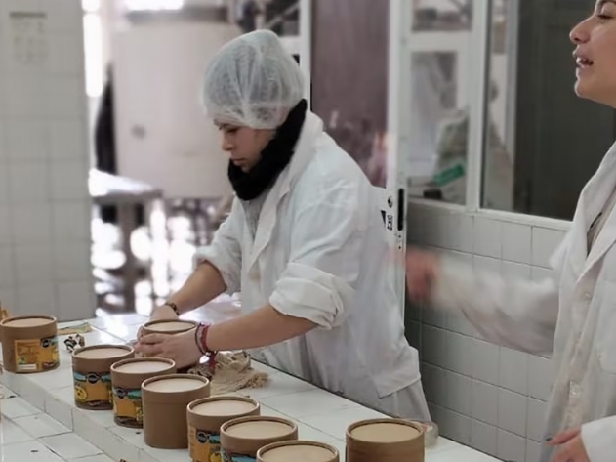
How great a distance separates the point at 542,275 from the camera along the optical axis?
297 cm

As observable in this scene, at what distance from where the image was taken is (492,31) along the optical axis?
3.34m

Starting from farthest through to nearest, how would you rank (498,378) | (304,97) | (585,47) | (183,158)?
1. (183,158)
2. (498,378)
3. (304,97)
4. (585,47)

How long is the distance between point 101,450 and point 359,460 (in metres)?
0.54

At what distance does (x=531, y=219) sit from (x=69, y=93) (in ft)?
5.50

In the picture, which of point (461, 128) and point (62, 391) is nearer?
point (62, 391)

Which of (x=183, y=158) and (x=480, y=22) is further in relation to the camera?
(x=183, y=158)

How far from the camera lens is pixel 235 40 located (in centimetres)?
214

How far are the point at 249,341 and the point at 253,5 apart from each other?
11.3ft

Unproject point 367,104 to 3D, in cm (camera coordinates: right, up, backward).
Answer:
(24, 50, -367)

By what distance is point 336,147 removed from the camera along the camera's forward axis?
2.18 metres

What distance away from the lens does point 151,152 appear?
642cm

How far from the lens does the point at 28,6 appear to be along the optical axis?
3232 millimetres

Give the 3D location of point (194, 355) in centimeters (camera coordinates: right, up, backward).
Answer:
(-23, -25, -191)

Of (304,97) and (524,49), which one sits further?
(524,49)

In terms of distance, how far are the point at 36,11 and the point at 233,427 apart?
2265 mm

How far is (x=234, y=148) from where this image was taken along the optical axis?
2161mm

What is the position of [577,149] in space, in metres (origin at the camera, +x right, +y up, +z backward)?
(1.07, 0.32, -3.68)

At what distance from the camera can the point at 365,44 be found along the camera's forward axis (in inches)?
145

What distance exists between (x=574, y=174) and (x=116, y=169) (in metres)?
3.89

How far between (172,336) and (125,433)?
29 cm

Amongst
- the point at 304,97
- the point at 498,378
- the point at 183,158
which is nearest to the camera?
the point at 304,97

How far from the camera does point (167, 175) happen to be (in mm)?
6275
